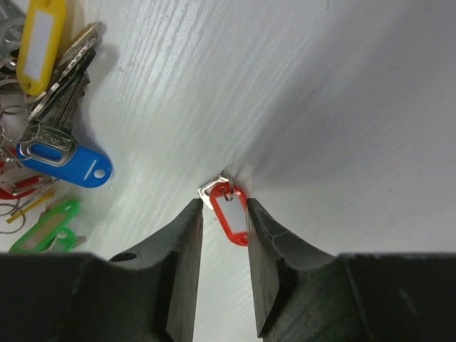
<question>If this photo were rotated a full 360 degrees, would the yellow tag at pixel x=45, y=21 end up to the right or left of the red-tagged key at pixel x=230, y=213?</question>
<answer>Left</answer>
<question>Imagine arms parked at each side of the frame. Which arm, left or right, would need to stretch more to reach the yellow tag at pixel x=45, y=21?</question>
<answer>Right</answer>
